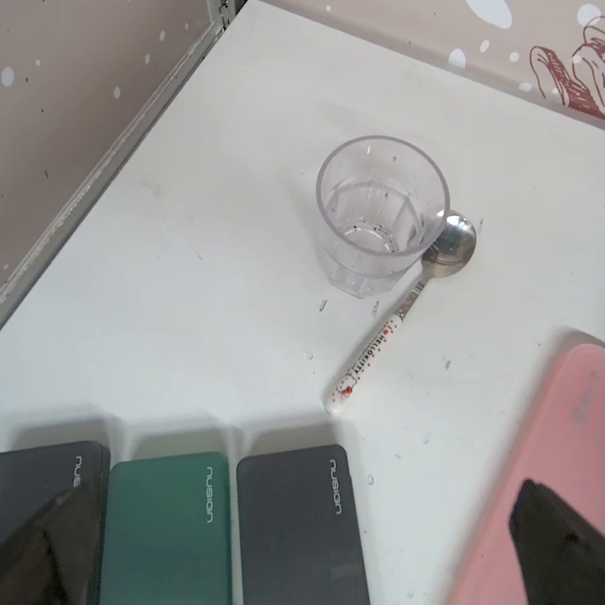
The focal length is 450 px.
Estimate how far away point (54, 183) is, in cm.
40.1
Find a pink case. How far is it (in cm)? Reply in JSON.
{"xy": [591, 444], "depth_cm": 29.2}
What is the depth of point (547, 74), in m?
0.460
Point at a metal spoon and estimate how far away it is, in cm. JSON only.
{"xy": [449, 253], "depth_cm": 34.4}
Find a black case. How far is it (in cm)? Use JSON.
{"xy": [306, 595], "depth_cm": 24.7}
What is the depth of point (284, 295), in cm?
34.5
